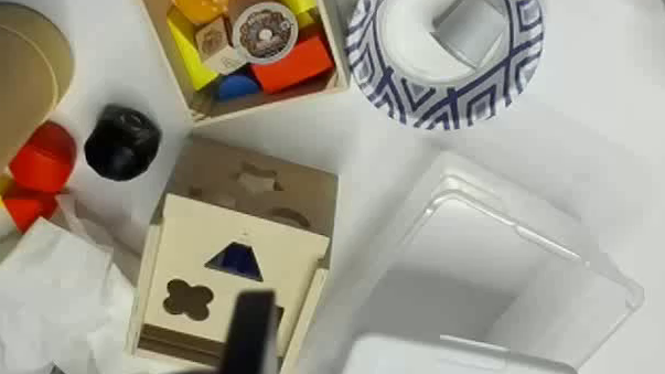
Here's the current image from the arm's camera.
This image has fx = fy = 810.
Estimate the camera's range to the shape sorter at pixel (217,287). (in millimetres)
Estimated at 645 millimetres.

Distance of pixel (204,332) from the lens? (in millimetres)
Approximately 666 millimetres.

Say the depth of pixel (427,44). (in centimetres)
About 66.4 centimetres from the camera.

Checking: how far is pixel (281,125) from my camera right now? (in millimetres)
712 millimetres or so.

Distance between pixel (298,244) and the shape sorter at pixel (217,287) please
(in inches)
About 3.1 inches apart.

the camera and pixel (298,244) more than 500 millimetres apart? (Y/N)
Y

